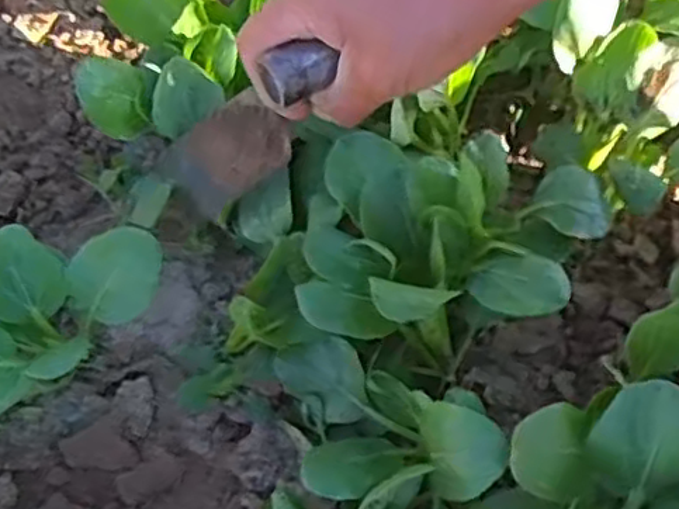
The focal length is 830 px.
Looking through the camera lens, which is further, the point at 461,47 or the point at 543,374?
the point at 543,374

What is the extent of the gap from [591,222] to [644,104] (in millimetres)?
81

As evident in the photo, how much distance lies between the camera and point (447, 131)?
1.849 ft

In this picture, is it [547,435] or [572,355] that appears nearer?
[547,435]

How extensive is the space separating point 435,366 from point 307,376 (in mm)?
81

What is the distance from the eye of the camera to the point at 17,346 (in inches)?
19.22

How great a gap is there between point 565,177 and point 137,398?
11.67 inches

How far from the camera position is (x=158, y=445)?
52.0cm

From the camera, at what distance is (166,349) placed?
1.762 feet

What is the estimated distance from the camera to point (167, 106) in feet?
1.695

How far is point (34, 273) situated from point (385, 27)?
10.52 inches

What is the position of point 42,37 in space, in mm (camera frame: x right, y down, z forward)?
(-221, -162, 624)

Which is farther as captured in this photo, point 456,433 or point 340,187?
point 340,187

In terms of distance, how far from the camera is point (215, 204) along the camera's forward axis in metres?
0.541

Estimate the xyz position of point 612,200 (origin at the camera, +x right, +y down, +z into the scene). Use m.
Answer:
(0.173, -0.034, 0.519)

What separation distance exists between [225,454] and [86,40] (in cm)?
32.1

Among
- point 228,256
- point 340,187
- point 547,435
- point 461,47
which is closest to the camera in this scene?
point 461,47

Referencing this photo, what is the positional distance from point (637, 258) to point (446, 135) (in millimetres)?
152

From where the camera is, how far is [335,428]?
1.634 ft

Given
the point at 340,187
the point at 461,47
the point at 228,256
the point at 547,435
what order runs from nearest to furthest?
1. the point at 461,47
2. the point at 547,435
3. the point at 340,187
4. the point at 228,256

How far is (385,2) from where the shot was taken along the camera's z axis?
1.069 feet

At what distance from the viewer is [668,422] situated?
407 millimetres

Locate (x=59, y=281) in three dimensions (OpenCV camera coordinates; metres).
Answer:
(-0.162, 0.016, 0.489)
